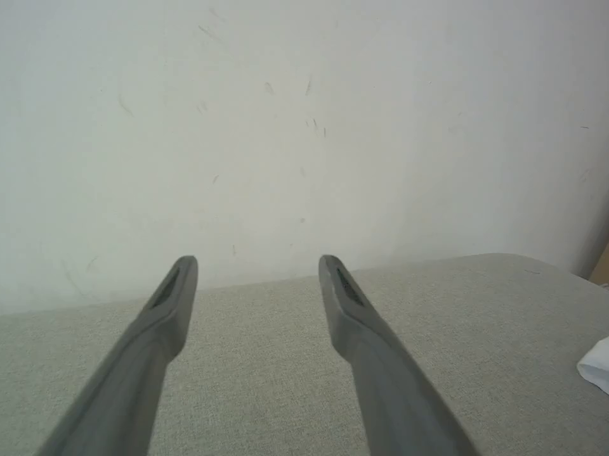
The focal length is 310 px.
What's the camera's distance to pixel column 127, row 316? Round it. I'd estimate 0.36 m.
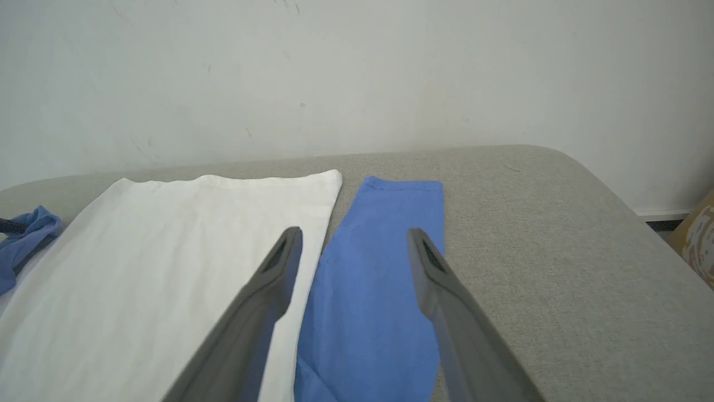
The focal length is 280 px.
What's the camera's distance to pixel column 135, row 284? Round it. I'd estimate 0.26 m.
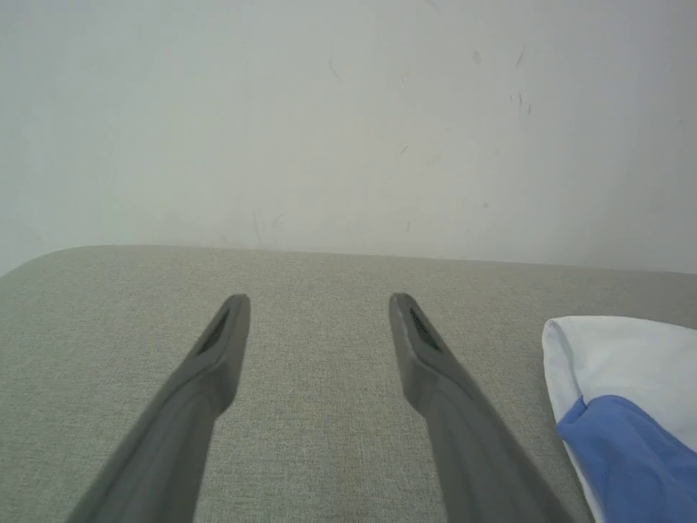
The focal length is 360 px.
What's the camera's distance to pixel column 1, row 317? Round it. I'd estimate 0.31 m.
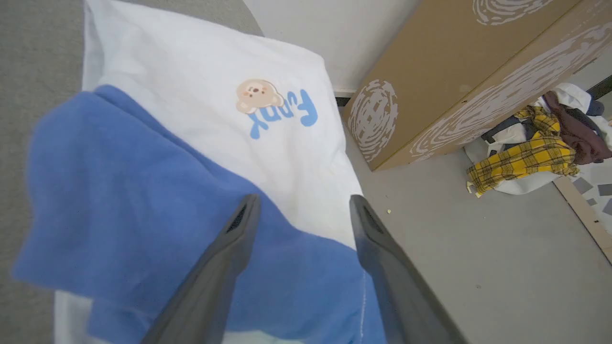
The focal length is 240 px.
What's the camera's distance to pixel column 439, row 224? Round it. I'd estimate 0.72 m.
